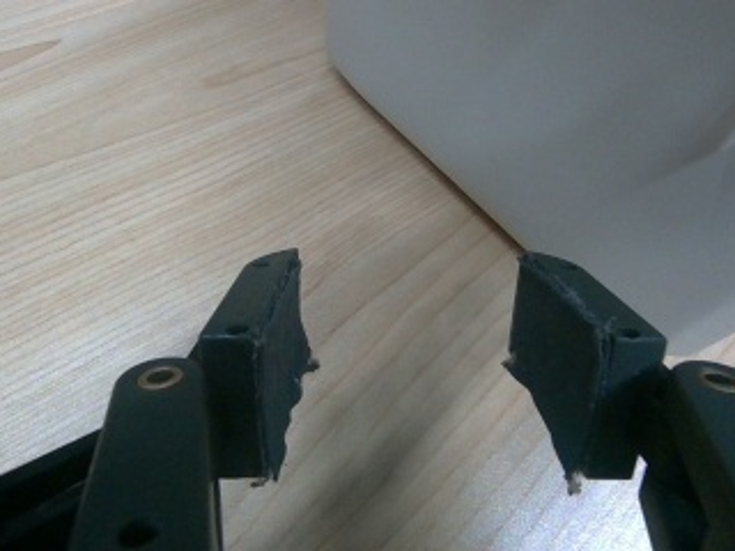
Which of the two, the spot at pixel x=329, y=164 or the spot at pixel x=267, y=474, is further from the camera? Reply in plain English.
The spot at pixel x=329, y=164 is further.
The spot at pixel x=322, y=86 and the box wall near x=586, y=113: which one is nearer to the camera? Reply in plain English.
The box wall near x=586, y=113, I think.
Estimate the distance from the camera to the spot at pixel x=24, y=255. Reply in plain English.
It's roughly 14.1 centimeters from the lens.
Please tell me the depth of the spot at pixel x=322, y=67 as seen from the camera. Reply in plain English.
Around 19.0 centimeters.
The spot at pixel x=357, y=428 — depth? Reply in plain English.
Estimated at 12.3 centimeters.
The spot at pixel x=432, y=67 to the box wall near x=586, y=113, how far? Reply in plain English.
approx 4.9 centimeters
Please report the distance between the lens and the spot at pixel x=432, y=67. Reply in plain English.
It's roughly 13.7 centimeters from the lens.
